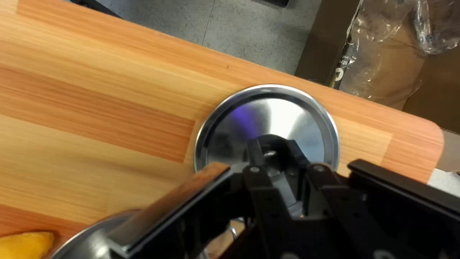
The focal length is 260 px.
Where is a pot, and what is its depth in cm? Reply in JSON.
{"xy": [89, 239], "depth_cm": 16.9}
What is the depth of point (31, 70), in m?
0.161
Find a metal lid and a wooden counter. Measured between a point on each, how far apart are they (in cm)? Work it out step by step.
Metal lid: pixel (268, 115), depth: about 17.3 cm
Wooden counter: pixel (82, 89), depth: about 16.5 cm
Offset in the image plane: about 11.8 cm
Depth offset = 17.3 - 16.5 = 0.8 cm
Distance = sqrt(offset in the image plane^2 + depth offset^2) = sqrt(11.8^2 + 0.8^2) = 11.8 cm
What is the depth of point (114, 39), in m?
0.160
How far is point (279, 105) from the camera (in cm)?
17.3
